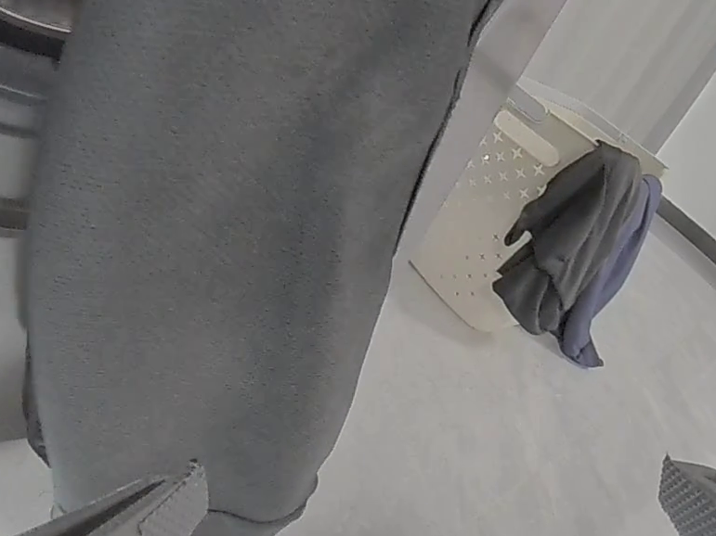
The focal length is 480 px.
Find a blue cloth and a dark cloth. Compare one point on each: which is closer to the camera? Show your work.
Blue cloth: pixel (576, 331), depth ~ 76.9 cm
Dark cloth: pixel (576, 223), depth ~ 56.4 cm
Depths: 56.4 < 76.9
Closer: dark cloth
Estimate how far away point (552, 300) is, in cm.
61.4
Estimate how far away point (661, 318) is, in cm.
120.0
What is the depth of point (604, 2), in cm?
124.8
